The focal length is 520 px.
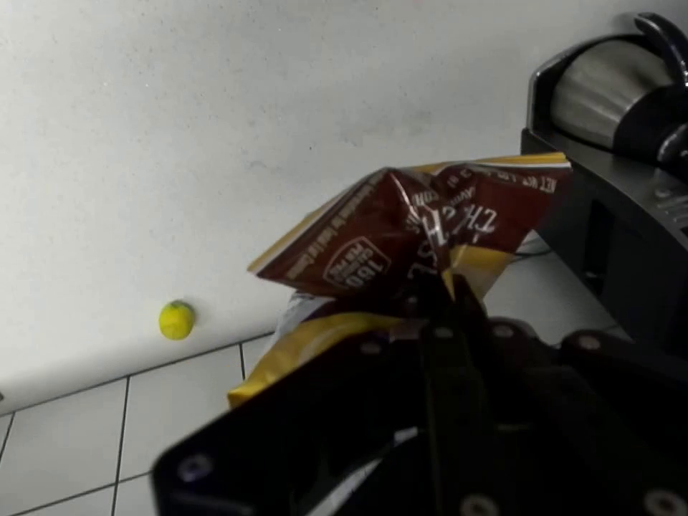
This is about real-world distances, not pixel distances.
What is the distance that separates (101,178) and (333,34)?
14.09 inches

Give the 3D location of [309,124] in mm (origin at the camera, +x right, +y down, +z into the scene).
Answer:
(-47, -183, 715)

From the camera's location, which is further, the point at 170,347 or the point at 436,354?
the point at 170,347

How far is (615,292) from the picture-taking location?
682 millimetres

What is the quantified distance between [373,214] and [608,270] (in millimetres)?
628

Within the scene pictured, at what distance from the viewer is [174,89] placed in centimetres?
64.7

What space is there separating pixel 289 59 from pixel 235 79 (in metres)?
0.072

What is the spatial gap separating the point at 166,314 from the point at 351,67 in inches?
18.77

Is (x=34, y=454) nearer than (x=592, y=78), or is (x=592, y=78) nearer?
(x=592, y=78)

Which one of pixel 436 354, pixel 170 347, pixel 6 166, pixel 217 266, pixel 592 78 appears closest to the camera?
pixel 436 354

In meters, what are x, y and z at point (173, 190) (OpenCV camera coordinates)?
(-0.238, -0.094, 0.732)

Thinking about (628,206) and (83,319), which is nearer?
(628,206)

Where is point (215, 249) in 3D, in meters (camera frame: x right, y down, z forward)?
(-0.198, -0.013, 0.809)

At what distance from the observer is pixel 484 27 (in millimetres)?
687

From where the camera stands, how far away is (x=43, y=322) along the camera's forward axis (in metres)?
0.820

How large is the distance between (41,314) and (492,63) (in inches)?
30.12

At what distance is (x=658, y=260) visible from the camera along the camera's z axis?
0.581 metres

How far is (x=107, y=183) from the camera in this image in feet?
2.305

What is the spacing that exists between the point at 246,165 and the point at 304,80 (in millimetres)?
143

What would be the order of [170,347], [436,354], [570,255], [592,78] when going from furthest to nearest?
[170,347] → [570,255] → [592,78] → [436,354]

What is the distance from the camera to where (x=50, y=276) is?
30.43 inches

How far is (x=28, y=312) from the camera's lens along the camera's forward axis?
802 millimetres

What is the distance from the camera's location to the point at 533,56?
727 millimetres
